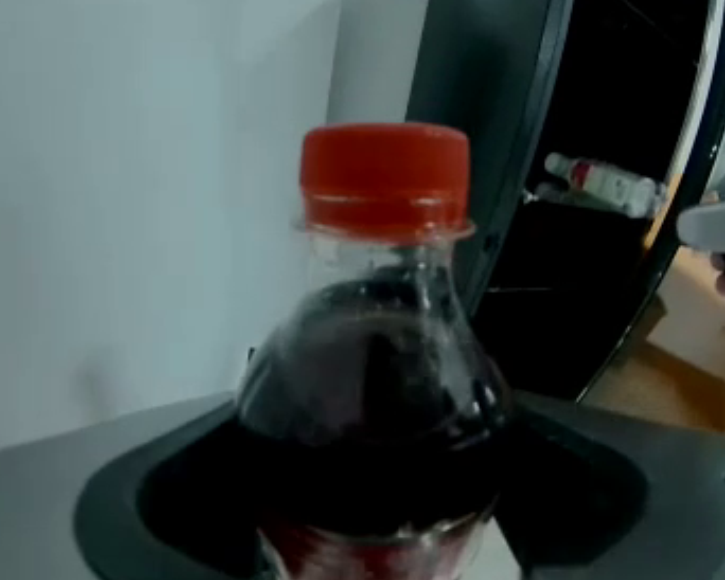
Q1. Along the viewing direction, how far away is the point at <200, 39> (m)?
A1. around 0.364 m

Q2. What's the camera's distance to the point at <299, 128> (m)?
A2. around 0.504 m

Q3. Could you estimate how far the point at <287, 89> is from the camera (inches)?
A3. around 18.1 in

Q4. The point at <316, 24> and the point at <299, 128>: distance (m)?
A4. around 0.180 m

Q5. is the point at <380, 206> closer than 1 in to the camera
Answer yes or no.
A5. no

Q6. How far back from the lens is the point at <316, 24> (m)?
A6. around 0.408 m

